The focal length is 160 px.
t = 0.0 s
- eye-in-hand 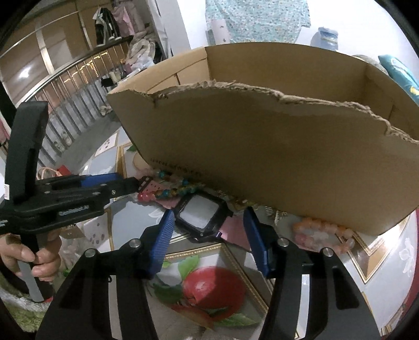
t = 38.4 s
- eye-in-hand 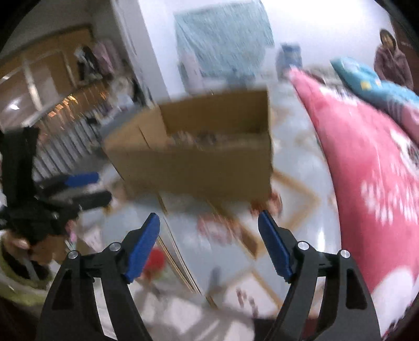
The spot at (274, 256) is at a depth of 3.0 inches.
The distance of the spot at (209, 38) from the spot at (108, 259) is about 94.7 inches.
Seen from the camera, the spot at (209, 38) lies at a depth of 62.8 inches.
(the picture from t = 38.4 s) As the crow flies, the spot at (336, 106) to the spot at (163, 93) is 77.0 inches.
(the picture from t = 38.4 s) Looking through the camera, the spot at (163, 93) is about 72.1 inches away.
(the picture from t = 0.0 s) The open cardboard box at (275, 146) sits 3.4 inches from the camera.
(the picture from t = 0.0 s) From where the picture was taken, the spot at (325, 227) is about 4.7 inches away.
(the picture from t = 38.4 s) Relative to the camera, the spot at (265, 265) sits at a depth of 6.1 inches.
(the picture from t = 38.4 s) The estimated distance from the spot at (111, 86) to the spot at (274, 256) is 99.4 inches.
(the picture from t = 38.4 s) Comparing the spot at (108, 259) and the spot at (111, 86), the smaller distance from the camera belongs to the spot at (108, 259).
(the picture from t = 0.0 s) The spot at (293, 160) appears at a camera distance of 3.5 inches.
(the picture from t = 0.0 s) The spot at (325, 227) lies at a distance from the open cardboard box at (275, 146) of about 4.2 inches.
